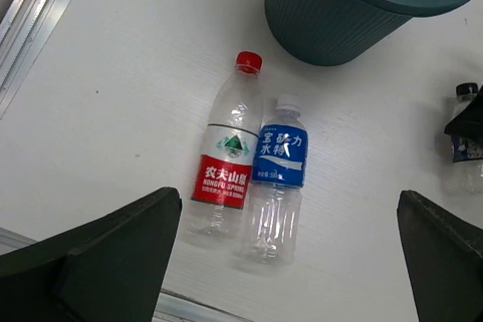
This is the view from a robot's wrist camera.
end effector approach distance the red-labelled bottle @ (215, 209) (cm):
14.9
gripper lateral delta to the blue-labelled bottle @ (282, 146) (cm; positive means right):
-1.7
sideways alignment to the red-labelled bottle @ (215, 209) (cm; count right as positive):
-9.1
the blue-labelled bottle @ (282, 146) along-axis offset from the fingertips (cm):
21.7
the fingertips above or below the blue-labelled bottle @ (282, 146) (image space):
below
